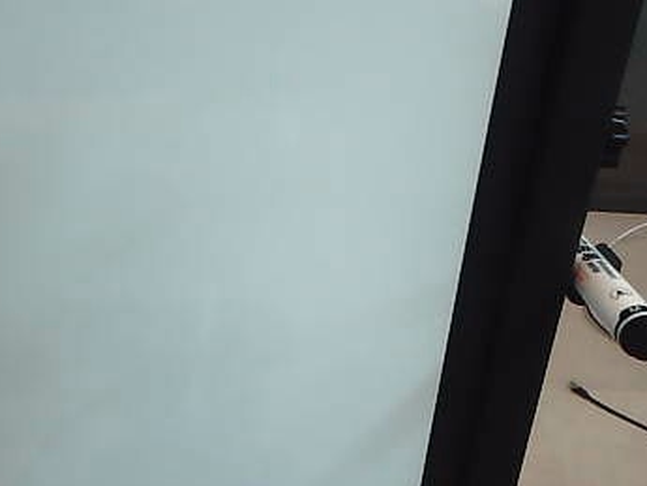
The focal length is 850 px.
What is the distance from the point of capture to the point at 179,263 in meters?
0.309

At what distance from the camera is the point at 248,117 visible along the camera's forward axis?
0.287m

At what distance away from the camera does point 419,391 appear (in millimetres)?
339

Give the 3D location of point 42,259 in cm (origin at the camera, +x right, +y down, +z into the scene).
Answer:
(-10.1, 0.6, 30.5)

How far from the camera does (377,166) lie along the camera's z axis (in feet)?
0.976

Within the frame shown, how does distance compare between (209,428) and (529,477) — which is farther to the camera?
(529,477)

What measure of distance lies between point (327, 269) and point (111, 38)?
109 millimetres

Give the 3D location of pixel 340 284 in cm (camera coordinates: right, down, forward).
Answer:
(0.6, 1.5, 31.6)

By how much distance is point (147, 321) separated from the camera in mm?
318

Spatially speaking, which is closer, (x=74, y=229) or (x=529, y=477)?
(x=74, y=229)

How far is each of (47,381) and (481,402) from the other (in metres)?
0.169

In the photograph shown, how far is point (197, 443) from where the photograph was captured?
0.343 metres

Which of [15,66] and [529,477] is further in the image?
[529,477]

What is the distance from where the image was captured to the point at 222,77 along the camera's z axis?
0.281 metres

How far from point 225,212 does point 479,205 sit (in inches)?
3.52

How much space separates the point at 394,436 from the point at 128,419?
0.355 feet

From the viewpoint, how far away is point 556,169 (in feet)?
0.939

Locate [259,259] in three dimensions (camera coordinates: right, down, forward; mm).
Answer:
(-23, 6, 310)

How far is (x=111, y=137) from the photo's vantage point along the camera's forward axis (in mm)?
288

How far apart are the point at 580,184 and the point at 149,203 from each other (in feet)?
0.484

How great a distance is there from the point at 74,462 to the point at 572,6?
25.2 cm
